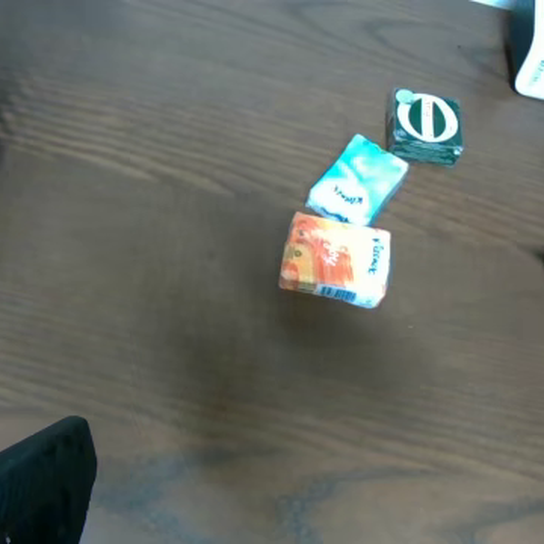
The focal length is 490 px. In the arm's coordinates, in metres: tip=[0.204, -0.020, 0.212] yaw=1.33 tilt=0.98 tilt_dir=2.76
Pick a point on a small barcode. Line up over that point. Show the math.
Small barcode: at (345, 295)
Spot straight below the gripper: (247, 511)
Offset right in the picture ~ 0.055 m
Offset up in the picture ~ 0.139 m
Picture right, in the arm's axes = (cos(yaw), sin(yaw)) = (cos(1.33), sin(1.33)) = (0.238, 0.971)
Picture up, in the arm's axes = (-sin(yaw), cos(yaw)) = (-0.971, 0.238)
Move = offset right * picture right + offset up * picture up = 0.055 * (0.238, 0.971) + 0.139 * (-0.971, 0.238) = (-0.122, 0.086) m
New position = tip + move = (0.204, -0.020) + (-0.122, 0.086) = (0.082, 0.066) m
Length of the move = sqrt((-0.122)**2 + 0.086**2) = 0.149 m
Lined up before the move (within 0.02 m)? 0.149 >= 0.02, so no
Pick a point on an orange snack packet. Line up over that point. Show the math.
Orange snack packet: at (334, 266)
Spot straight below the gripper: (247, 511)
Offset right in the picture ~ 0.046 m
Offset up in the picture ~ 0.154 m
Picture right, in the arm's axes = (cos(yaw), sin(yaw)) = (cos(1.33), sin(1.33)) = (0.238, 0.971)
Picture up, in the arm's axes = (-sin(yaw), cos(yaw)) = (-0.971, 0.238)
Move = offset right * picture right + offset up * picture up = 0.046 * (0.238, 0.971) + 0.154 * (-0.971, 0.238) = (-0.139, 0.081) m
New position = tip + move = (0.204, -0.020) + (-0.139, 0.081) = (0.065, 0.061) m
Length of the move = sqrt((-0.139)**2 + 0.081**2) = 0.161 m
Lined up before the move (within 0.02 m)? 0.161 >= 0.02, so no
